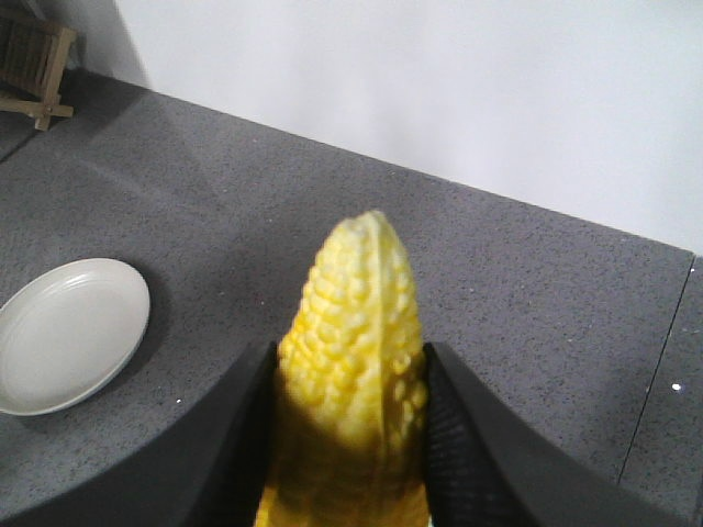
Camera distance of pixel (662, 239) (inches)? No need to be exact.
About 22 in.

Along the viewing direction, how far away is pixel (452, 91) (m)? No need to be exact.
About 0.59 m.

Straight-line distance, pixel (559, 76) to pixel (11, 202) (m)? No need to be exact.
About 0.77 m.

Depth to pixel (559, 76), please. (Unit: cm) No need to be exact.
About 50 cm.

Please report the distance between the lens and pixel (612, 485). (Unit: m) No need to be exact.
About 0.07 m.

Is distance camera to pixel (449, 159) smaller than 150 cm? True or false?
True.

